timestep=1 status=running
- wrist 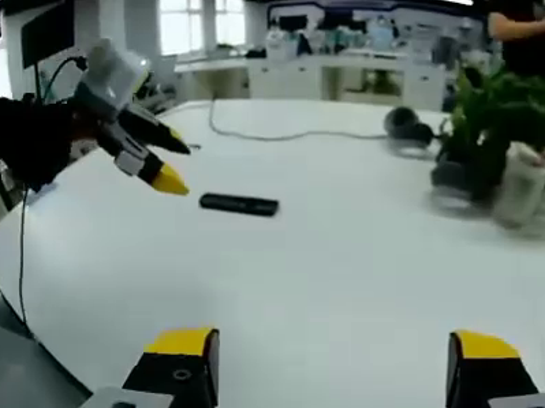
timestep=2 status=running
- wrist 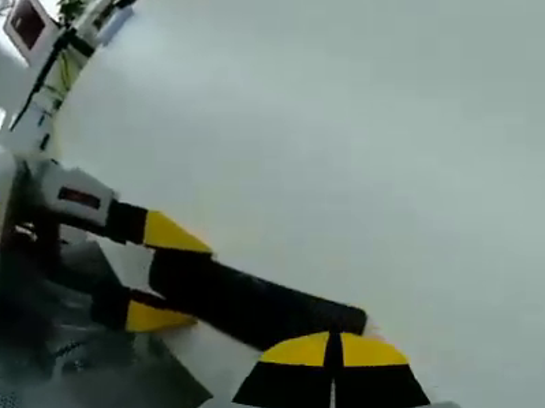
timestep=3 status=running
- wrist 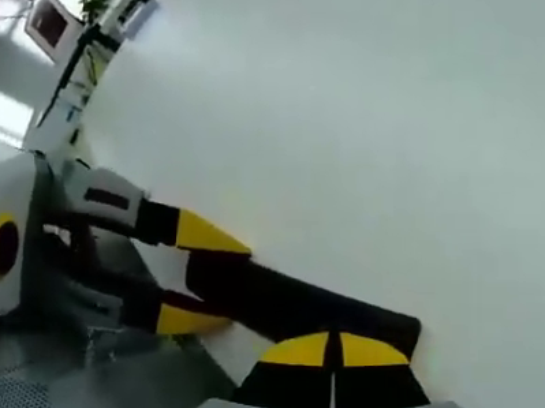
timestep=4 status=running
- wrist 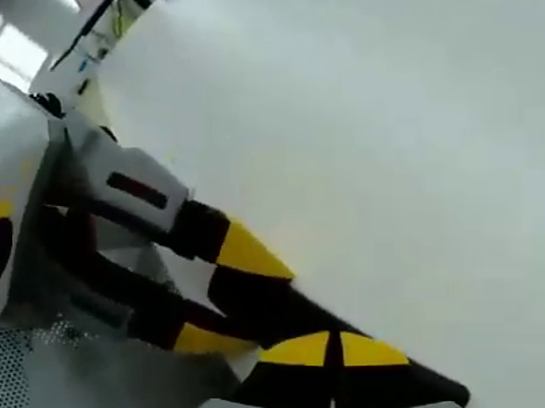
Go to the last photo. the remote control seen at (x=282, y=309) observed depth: 14.5 centimeters
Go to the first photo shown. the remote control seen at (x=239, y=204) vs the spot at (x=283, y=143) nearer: The remote control seen at (x=239, y=204)
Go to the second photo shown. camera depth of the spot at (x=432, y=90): 14.9 centimeters
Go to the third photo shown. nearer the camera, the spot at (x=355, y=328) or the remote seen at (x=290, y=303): The spot at (x=355, y=328)
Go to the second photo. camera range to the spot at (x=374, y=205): 14.9 centimeters
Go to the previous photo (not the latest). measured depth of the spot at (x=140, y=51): 46.5 centimeters
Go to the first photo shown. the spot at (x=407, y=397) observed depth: 20.7 centimeters
